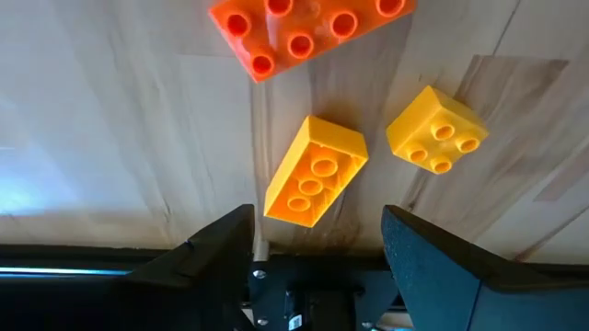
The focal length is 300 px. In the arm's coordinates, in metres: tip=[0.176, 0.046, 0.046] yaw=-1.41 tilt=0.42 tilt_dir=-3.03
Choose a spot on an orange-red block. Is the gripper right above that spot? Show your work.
Orange-red block: pixel (308, 27)
Where the gripper would land: (320, 149)
Gap right in the picture ~ -0.006 m
Gap up in the picture ~ 0.055 m
Picture right, in the arm's axes = (cos(yaw), sin(yaw)) = (cos(-1.41), sin(-1.41)) = (0.160, -0.987)
Picture up, in the arm's axes = (-sin(yaw), cos(yaw)) = (0.987, 0.160)
Move = gap right * picture right + gap up * picture up = -0.006 * (0.160, -0.987) + 0.055 * (0.987, 0.160) = (0.053, 0.015) m
Target = tip + move = (0.176, 0.046) + (0.053, 0.015) = (0.229, 0.061) m
Distance to move = sqrt(0.053**2 + 0.015**2) = 0.055 m
Lined up (within 0.02 m)? 0.055 >= 0.02, so no
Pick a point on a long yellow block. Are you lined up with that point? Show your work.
Long yellow block: pixel (313, 172)
Where the gripper would land: (320, 149)
Gap right in the picture ~ -0.003 m
Gap up in the picture ~ -0.014 m
Picture right, in the arm's axes = (cos(yaw), sin(yaw)) = (cos(-1.41), sin(-1.41)) = (0.160, -0.987)
Picture up, in the arm's axes = (-sin(yaw), cos(yaw)) = (0.987, 0.160)
Move = gap right * picture right + gap up * picture up = -0.003 * (0.160, -0.987) + (-0.014) * (0.987, 0.160) = (-0.014, 0.001) m
Target = tip + move = (0.176, 0.046) + (-0.014, 0.001) = (0.162, 0.047) m
Distance to move = sqrt((-0.014)**2 + 0.001**2) = 0.014 m
Lined up (within 0.02 m)? 0.014 < 0.02, so yes
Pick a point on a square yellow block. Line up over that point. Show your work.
Square yellow block: pixel (437, 131)
Where the gripper would land: (320, 149)
Gap right in the picture ~ 0.051 m
Gap up in the picture ~ 0.010 m
Picture right, in the arm's axes = (cos(yaw), sin(yaw)) = (cos(-1.41), sin(-1.41)) = (0.160, -0.987)
Picture up, in the arm's axes = (-sin(yaw), cos(yaw)) = (0.987, 0.160)
Move = gap right * picture right + gap up * picture up = 0.051 * (0.160, -0.987) + 0.010 * (0.987, 0.160) = (0.018, -0.049) m
Target = tip + move = (0.176, 0.046) + (0.018, -0.049) = (0.194, -0.003) m
Distance to move = sqrt(0.018**2 + (-0.049)**2) = 0.052 m
Lined up before the move (within 0.02 m)? 0.052 >= 0.02, so no
